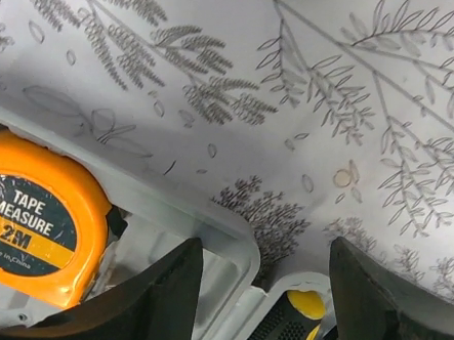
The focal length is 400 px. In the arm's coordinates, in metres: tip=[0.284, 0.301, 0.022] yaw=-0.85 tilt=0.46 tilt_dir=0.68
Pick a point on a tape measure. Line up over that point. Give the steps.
Tape measure: at (23, 211)
Spot straight below the gripper: (264, 220)
Gap right in the picture ~ -0.081 m
Gap up in the picture ~ 0.018 m
Picture right, in the arm's axes = (cos(yaw), sin(yaw)) = (cos(-0.85), sin(-0.85)) = (0.660, -0.751)
Picture up, in the arm's axes = (-sin(yaw), cos(yaw)) = (0.751, 0.660)
Move = gap right * picture right + gap up * picture up = -0.081 * (0.660, -0.751) + 0.018 * (0.751, 0.660) = (-0.040, 0.073) m
Target = tip + move = (0.284, 0.301) + (-0.040, 0.073) = (0.244, 0.374) m
Distance to move = sqrt((-0.040)**2 + 0.073**2) = 0.083 m
Lined up to begin with (within 0.02 m)? 0.083 >= 0.02, so no
